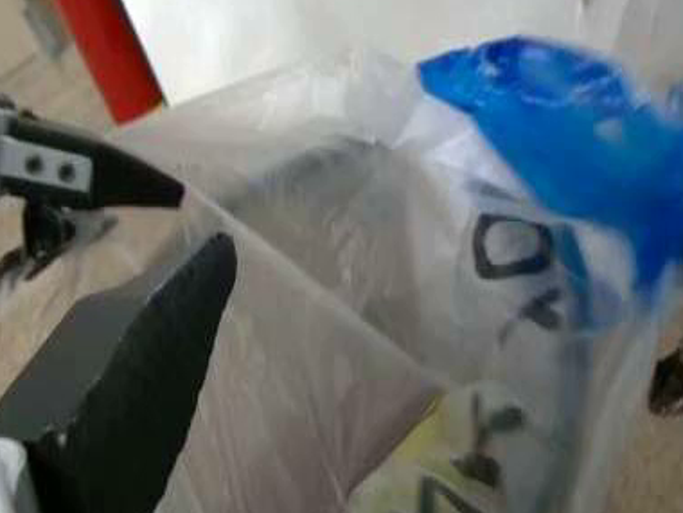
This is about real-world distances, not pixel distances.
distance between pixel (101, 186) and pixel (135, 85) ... 802 mm.
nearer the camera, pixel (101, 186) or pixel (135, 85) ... Pixel (101, 186).
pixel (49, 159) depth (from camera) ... 216 mm.
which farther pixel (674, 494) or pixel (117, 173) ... Pixel (674, 494).
